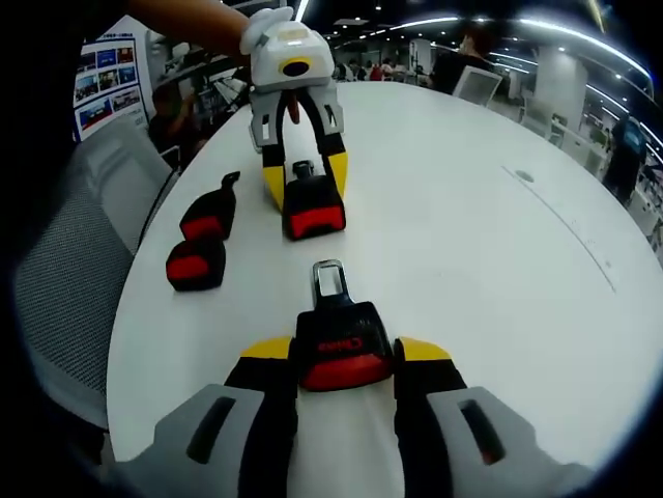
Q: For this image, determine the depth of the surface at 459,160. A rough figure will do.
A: 11 inches
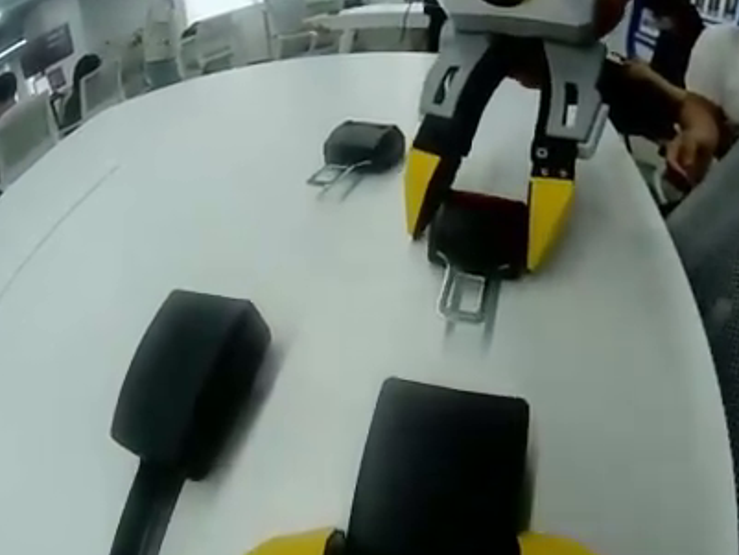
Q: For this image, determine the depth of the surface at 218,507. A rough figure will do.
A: 5 inches
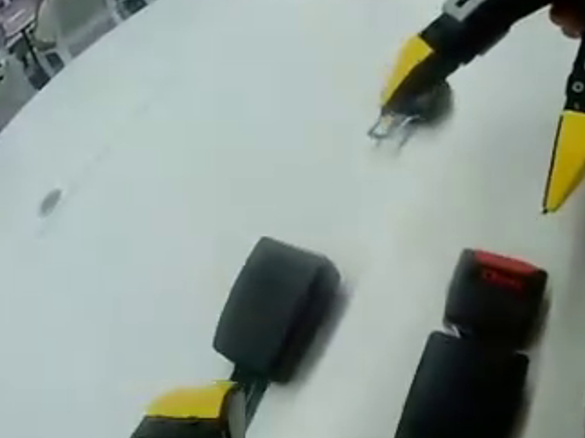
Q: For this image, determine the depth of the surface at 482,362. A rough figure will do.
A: 6 inches
